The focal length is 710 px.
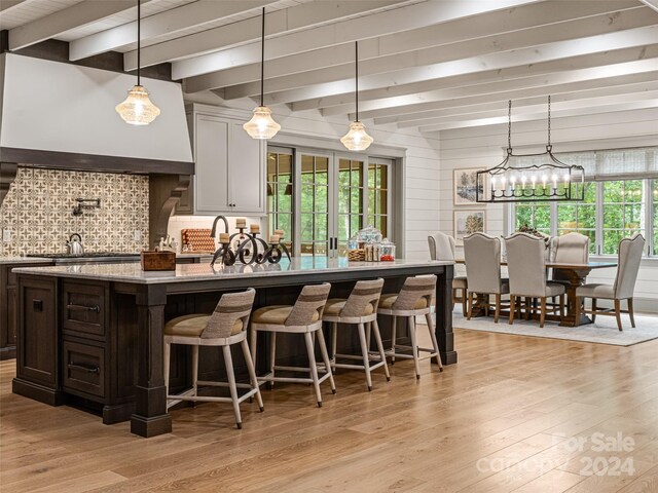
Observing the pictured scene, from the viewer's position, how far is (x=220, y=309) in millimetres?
4055

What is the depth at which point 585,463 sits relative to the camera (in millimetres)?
3434

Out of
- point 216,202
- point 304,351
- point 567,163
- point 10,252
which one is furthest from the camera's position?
point 567,163

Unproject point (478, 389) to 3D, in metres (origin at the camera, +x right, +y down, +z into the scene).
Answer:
(1.05, 1.01, 5.03)

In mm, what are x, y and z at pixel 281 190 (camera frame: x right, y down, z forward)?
(-591, -693, 8836)

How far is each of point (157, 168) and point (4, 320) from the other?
1990mm

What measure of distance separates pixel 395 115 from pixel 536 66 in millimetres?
2739

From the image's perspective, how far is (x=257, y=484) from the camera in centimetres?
315

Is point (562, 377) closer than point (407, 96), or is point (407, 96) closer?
point (562, 377)

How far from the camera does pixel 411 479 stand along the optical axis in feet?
10.6

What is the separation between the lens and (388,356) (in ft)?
19.5

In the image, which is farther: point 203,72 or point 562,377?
point 203,72

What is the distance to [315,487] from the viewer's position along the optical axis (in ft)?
10.2

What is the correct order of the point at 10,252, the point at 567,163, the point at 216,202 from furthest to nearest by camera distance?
the point at 567,163
the point at 216,202
the point at 10,252

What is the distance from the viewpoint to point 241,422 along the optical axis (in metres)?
4.06

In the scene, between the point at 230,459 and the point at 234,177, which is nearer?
the point at 230,459

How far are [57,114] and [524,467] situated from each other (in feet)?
16.1

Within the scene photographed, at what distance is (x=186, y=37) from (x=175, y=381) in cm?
316

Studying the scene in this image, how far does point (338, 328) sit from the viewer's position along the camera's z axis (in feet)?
18.7

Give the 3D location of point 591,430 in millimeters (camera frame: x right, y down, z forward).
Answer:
(1469, 1032, 3998)

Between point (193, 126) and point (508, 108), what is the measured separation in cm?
401

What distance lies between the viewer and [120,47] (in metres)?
6.35

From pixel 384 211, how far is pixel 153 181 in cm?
394
